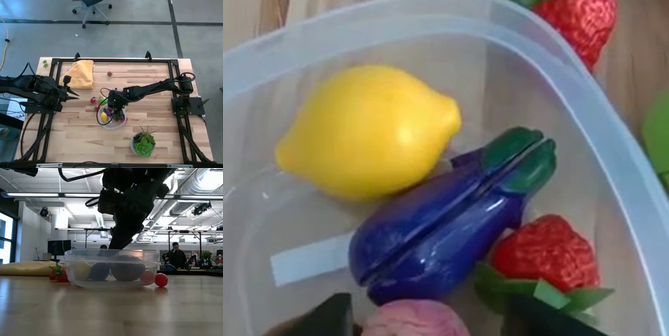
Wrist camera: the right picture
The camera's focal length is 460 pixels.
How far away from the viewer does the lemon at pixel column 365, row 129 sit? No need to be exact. about 14 centimetres
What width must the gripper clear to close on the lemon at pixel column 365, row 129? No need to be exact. about 5 centimetres
